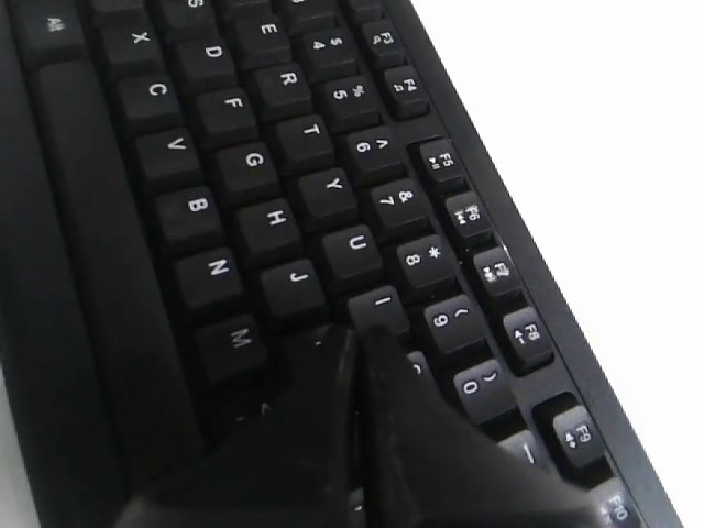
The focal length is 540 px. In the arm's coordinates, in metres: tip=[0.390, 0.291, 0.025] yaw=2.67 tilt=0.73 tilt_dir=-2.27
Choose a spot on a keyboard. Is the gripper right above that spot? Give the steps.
Keyboard: pixel (238, 176)
Going straight down, the gripper lands at: (341, 399)
Error right in the image: about -0.030 m
Error up in the image: about 0.060 m
Image right, in the arm's axes = (cos(yaw), sin(yaw)) = (cos(2.67), sin(2.67)) = (-0.891, 0.454)
Image up, in the arm's axes = (-sin(yaw), cos(yaw)) = (-0.454, -0.891)
Move = error right * image right + error up * image up = -0.030 * (-0.891, 0.454) + 0.060 * (-0.454, -0.891) = (-0.001, -0.067) m
Target = tip + move = (0.390, 0.291) + (-0.001, -0.067) = (0.389, 0.224) m
Distance to move = sqrt((-0.001)^2 + (-0.067)^2) = 0.067 m
Lined up (within 0.02 m)? 0.067 >= 0.02, so no
